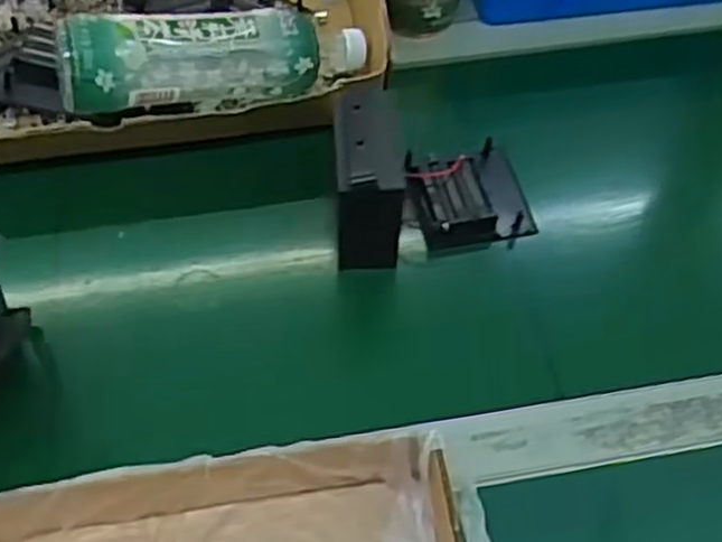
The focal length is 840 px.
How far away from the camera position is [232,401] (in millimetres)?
626

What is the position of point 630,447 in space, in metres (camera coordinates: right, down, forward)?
(0.153, 0.100, 0.481)

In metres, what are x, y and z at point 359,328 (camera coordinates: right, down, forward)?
(-0.001, 0.042, 0.603)

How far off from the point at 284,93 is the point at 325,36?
0.119 metres

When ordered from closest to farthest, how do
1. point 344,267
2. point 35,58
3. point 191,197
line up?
point 344,267 < point 35,58 < point 191,197

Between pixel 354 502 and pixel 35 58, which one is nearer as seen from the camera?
pixel 354 502

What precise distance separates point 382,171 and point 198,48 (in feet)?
0.544

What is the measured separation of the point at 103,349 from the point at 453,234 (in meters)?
0.251

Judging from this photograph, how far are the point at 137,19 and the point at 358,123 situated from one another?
0.564 ft

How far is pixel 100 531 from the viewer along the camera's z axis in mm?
440

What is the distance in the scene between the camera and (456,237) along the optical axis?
1.849ft

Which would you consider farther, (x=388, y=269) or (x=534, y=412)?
(x=388, y=269)

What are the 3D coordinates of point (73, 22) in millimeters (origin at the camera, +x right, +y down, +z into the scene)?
(-187, -161, 537)

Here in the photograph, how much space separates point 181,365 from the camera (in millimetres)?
593

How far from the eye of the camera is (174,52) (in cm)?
56.2

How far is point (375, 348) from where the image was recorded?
629 mm

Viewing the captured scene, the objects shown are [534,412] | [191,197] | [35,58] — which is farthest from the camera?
[191,197]

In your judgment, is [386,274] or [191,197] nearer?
[386,274]

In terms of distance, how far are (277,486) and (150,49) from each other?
11.97 inches

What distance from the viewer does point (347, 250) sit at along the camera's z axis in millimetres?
545

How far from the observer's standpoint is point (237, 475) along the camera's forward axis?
0.419 m

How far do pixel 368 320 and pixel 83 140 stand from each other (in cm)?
23.4

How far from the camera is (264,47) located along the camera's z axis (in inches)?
22.87
